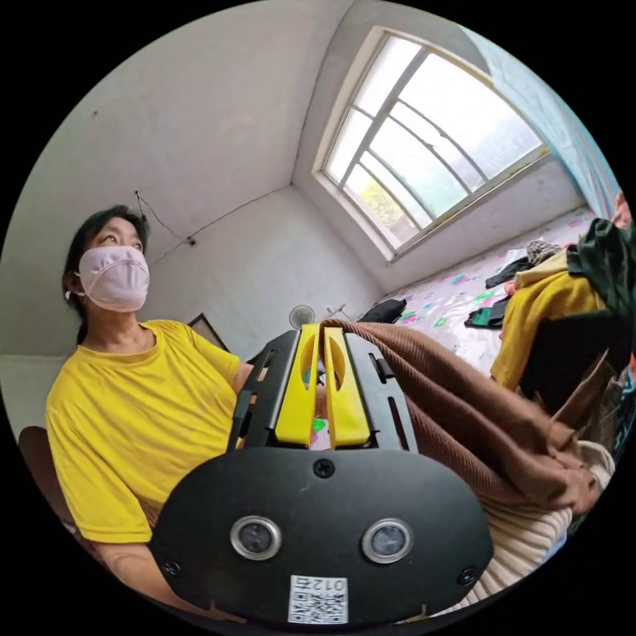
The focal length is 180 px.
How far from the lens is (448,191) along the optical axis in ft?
5.378

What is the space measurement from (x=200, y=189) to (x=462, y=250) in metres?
3.856

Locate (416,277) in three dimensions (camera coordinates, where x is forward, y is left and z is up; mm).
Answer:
(2714, -1603, 766)

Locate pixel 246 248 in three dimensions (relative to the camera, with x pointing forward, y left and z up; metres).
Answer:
(3.033, 1.291, 1.375)

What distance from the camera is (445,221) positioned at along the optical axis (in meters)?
1.778

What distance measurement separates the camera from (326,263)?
3363mm

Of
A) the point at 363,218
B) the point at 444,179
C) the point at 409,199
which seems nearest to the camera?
the point at 444,179

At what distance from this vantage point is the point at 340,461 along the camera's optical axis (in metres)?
0.046

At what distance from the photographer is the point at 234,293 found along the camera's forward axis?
2934 mm

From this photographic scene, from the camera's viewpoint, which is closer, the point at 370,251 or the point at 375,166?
the point at 375,166

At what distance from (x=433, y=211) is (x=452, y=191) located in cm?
41.6

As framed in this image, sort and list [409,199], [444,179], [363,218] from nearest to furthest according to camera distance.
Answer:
[444,179] → [409,199] → [363,218]

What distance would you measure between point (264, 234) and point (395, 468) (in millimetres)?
3673

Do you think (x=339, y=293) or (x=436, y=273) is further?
(x=339, y=293)

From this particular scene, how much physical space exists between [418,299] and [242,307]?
266.1cm

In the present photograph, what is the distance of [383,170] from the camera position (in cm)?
207.0

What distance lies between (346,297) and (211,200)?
9.886ft

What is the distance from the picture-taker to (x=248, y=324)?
2949mm

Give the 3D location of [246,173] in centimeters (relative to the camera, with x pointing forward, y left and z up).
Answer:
(235.4, 121.2, 253.3)

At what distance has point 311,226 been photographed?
3338 millimetres

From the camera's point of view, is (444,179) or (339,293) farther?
(339,293)

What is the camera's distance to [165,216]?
79.62 inches

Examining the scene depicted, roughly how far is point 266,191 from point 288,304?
2.398 m
